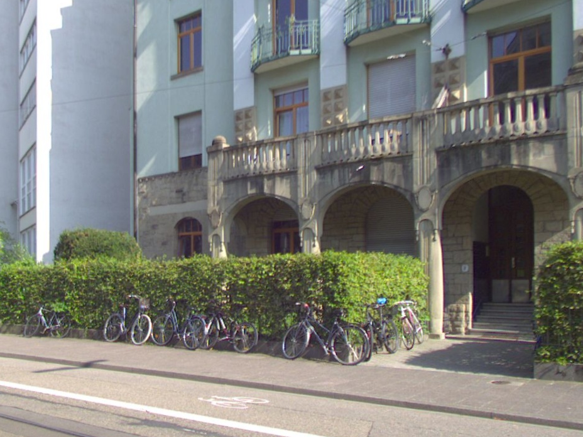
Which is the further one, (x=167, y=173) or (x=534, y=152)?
(x=167, y=173)

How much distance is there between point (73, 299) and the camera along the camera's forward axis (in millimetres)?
15792

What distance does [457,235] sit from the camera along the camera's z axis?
1642 cm

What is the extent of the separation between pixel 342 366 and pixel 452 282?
20.6 feet

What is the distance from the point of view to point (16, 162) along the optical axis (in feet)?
108

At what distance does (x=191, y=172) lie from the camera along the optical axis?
2155 cm

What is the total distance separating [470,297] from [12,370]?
1086 centimetres

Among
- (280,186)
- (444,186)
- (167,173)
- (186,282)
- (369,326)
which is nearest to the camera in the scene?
(369,326)

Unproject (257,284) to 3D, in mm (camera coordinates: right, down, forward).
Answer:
(-682, 1292, 12733)

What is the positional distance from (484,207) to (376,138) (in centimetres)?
367

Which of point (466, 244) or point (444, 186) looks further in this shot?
point (466, 244)

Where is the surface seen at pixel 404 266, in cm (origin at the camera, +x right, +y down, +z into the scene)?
(232, 101, 1401)

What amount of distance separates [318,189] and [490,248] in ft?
15.6

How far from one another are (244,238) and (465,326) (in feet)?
22.8

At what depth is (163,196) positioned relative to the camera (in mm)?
22368

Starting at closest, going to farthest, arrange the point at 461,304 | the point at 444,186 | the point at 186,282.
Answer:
the point at 186,282
the point at 444,186
the point at 461,304

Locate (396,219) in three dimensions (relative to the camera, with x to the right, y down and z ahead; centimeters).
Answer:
(268, 5, 1748)

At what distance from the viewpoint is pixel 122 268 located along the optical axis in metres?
15.0

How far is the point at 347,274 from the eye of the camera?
1182 centimetres

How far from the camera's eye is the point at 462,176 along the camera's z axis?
1500cm

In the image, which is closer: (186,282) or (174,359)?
(174,359)

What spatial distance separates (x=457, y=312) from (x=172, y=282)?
7.03 metres

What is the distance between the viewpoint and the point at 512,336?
1542cm
